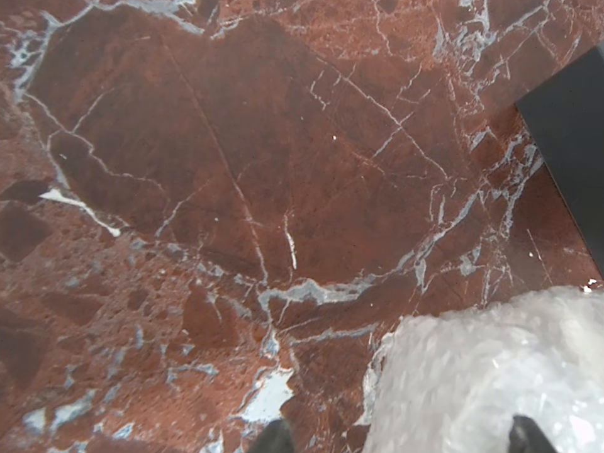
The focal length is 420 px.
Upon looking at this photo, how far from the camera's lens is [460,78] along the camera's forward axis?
19.6 cm

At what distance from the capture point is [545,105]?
181mm

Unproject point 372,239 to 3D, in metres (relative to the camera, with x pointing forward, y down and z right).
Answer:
(0.181, 0.005, 0.031)

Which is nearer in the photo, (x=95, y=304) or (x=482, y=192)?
(x=95, y=304)

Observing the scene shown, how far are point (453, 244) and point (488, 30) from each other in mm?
110

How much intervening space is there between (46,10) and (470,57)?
17.7 cm

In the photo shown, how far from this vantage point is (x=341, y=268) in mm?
178

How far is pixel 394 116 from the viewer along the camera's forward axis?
0.19 m

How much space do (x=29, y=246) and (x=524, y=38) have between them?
0.23 meters

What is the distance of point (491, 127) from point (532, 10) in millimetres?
75

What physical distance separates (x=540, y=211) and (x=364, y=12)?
126mm

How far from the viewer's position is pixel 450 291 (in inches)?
7.18

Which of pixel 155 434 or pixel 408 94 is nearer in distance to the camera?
pixel 155 434

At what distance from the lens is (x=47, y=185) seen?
170 millimetres

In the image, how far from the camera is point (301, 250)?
17.7 centimetres

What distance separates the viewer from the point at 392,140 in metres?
0.19

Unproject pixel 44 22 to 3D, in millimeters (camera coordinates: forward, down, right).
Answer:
(176, -70, -91)

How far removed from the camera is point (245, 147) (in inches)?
7.06

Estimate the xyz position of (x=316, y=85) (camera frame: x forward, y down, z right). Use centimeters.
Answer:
(18.6, -5.8, 0.8)

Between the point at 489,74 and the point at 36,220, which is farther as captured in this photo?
the point at 489,74

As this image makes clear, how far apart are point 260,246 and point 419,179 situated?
0.07 m
